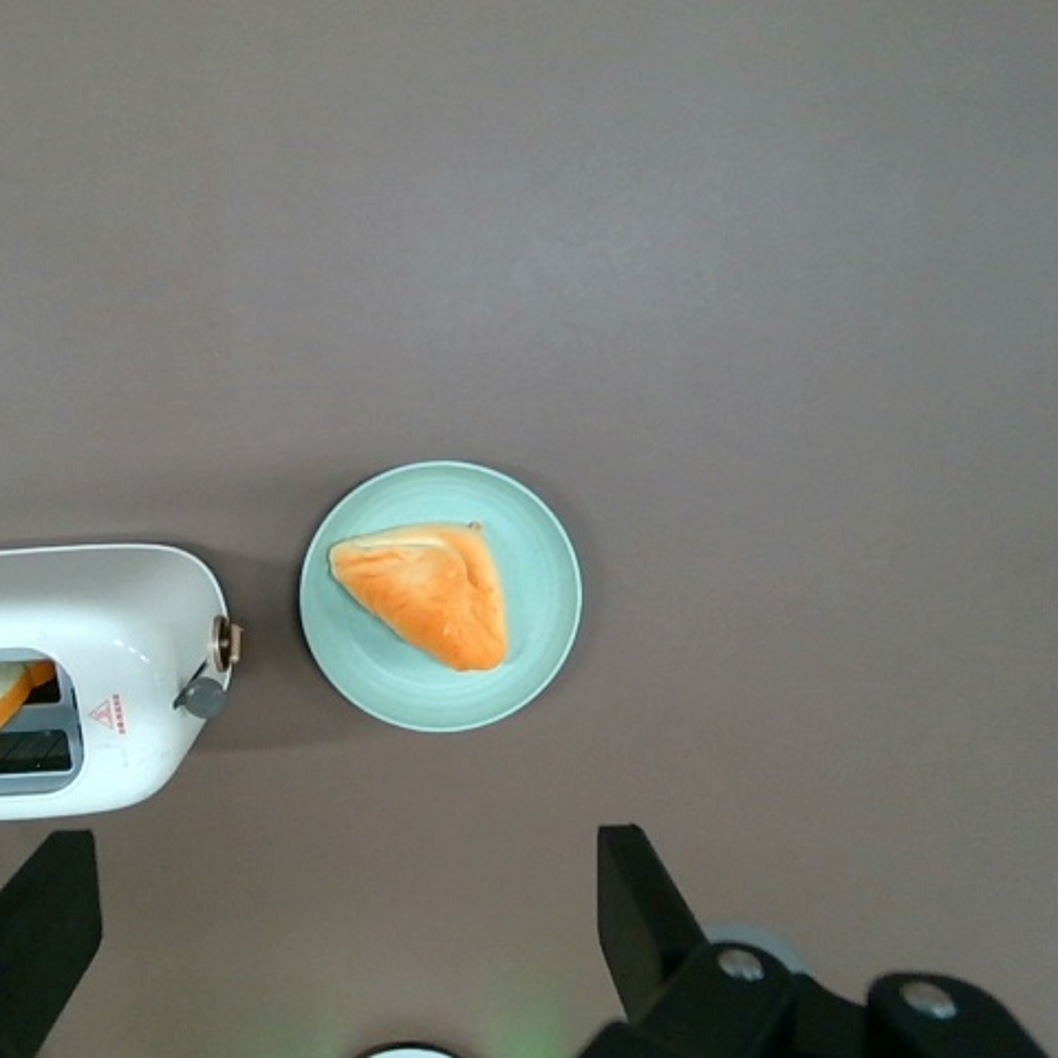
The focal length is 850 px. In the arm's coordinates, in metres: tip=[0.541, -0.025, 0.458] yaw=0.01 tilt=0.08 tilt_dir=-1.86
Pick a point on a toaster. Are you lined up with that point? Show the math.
Toaster: pixel (146, 640)
Spot straight below the gripper: (412, 477)
Error right in the image: about -0.150 m
Error up in the image: about -0.071 m
Image right, in the arm's axes = (cos(yaw), sin(yaw)) = (cos(0.01), sin(0.01)) = (1.000, 0.010)
Image up, in the arm's axes = (-sin(yaw), cos(yaw)) = (-0.010, 1.000)
Move = error right * image right + error up * image up = -0.150 * (1.000, 0.010) + (-0.071) * (-0.010, 1.000) = (-0.149, -0.072) m
Target = tip + move = (0.541, -0.025) + (-0.149, -0.072) = (0.392, -0.097) m
Length of the move = sqrt((-0.149)^2 + (-0.072)^2) = 0.165 m
Lined up (within 0.02 m)? 0.165 >= 0.02, so no
